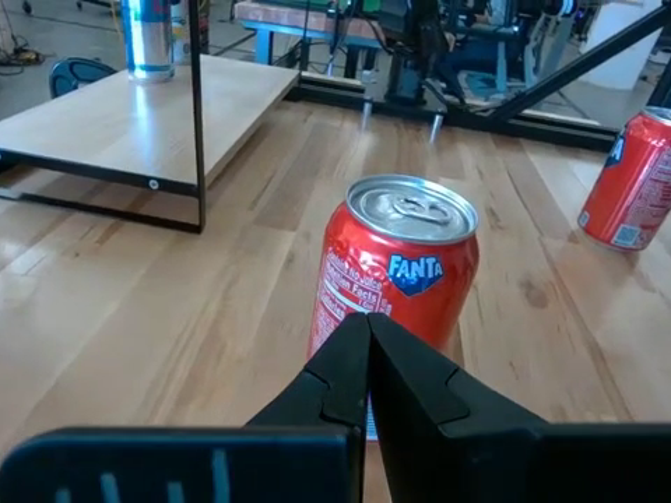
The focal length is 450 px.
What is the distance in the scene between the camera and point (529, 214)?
1.574 ft

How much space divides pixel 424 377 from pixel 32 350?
0.259 metres

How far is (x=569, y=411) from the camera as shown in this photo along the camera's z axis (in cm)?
26.7

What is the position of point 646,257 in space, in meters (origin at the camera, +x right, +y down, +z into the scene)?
(0.296, 0.006, 0.434)

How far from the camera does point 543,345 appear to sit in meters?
0.312

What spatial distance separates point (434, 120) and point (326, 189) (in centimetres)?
30.7

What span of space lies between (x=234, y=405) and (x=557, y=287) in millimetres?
277

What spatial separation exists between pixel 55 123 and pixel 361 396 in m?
0.437

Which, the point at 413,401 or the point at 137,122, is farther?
the point at 137,122

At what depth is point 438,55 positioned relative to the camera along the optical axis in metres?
0.644

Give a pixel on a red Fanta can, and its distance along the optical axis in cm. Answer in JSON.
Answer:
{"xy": [397, 273], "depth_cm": 16.6}

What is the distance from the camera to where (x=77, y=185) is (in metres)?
0.400

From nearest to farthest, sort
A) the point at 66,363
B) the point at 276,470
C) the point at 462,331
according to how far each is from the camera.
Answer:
the point at 276,470 → the point at 66,363 → the point at 462,331

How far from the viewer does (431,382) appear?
0.230ft

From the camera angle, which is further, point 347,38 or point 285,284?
point 347,38

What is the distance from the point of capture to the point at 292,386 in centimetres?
6.9

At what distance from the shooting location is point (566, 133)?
2.258ft

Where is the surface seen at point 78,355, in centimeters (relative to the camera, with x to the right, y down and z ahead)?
(-14.5, 5.9, 25.1)
